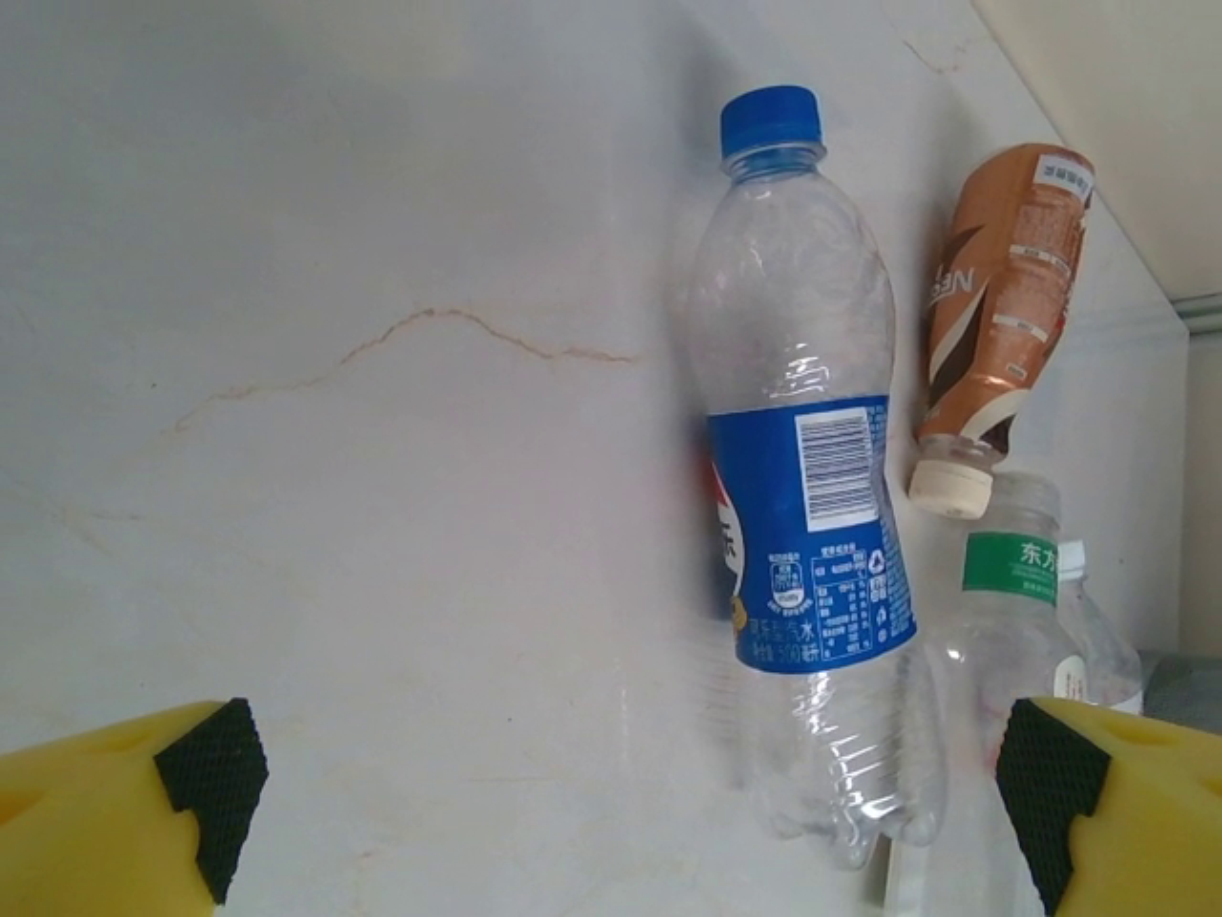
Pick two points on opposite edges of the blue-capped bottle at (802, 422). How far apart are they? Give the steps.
Actual size ~ 22.8 cm
Opposite edges: (754, 91), (866, 861)
Apparent size = sqrt((866 - 754)**2 + (861 - 91)**2) = 778 px
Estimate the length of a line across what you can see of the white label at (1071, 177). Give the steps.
Actual size ~ 2.5 cm
Opposite edges: (1037, 164), (1090, 185)
Apparent size = sqrt((1090 - 1037)**2 + (185 - 164)**2) = 57 px
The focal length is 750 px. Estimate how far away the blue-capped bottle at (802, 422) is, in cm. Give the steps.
Distance from the camera = focal length * actual size / apparent size = 750 * 22.8 / 778 = 22.0 cm
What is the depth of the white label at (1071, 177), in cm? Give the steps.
Distance from the camera = focal length * actual size / apparent size = 750 * 2.5 / 57 = 32.9 cm
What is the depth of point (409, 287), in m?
0.18
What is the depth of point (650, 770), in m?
0.23
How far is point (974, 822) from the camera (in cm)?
36.3
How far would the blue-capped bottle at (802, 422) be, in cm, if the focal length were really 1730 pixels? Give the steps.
Distance from the camera = focal length * actual size / apparent size = 1730 * 22.8 / 778 = 50.7 cm
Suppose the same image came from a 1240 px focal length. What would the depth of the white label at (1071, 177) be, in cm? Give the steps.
Distance from the camera = focal length * actual size / apparent size = 1240 * 2.5 / 57 = 54.4 cm
